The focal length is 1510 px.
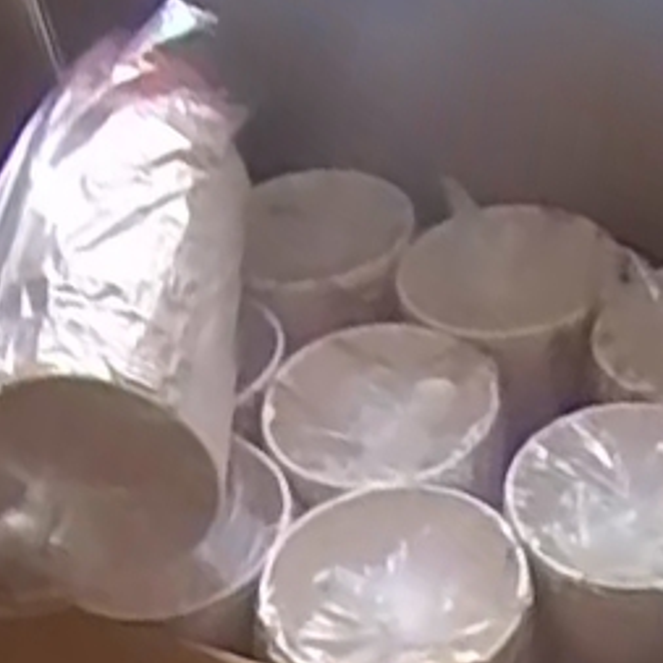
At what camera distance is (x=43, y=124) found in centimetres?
100.1

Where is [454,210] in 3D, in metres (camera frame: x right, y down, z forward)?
(0.086, -0.084, 1.061)

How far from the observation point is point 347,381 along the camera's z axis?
1.019m

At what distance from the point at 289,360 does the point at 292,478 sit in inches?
3.95

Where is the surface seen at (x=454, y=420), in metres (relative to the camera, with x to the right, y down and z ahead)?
(0.079, 0.057, 0.966)

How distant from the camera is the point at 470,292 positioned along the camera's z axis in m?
1.029

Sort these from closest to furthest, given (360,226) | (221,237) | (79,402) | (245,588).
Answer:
(79,402) < (245,588) < (221,237) < (360,226)

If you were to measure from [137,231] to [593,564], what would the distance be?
13.22 inches

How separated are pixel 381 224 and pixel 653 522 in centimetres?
33.2

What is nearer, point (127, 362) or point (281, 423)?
point (127, 362)

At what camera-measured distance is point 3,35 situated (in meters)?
1.147

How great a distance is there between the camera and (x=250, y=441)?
975 mm

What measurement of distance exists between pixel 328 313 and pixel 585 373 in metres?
0.203

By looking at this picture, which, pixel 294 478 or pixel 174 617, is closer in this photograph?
pixel 174 617

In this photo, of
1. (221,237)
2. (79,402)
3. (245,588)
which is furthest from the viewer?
(221,237)

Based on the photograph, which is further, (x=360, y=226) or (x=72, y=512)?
(x=360, y=226)

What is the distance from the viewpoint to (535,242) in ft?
3.426

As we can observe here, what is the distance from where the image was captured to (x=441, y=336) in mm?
1024

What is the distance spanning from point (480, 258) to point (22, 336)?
13.23 inches

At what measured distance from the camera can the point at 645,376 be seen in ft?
3.155

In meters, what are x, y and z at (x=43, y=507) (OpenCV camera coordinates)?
(-0.153, 0.094, 0.819)

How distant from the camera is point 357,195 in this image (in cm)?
111.1

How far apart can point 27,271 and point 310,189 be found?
0.322m
